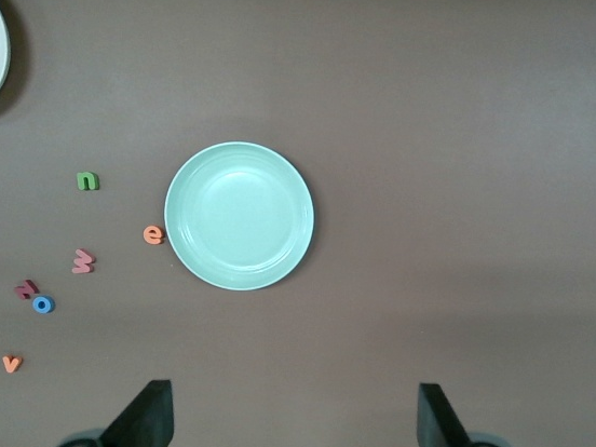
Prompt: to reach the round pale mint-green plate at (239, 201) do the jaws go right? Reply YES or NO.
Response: NO

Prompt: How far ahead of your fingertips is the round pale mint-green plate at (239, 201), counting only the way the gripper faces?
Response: 421 mm in the pointing direction.

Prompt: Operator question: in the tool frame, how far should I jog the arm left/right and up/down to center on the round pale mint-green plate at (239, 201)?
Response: Move 105 mm left and 65 mm up.

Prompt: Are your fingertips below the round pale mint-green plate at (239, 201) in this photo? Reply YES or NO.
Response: YES.

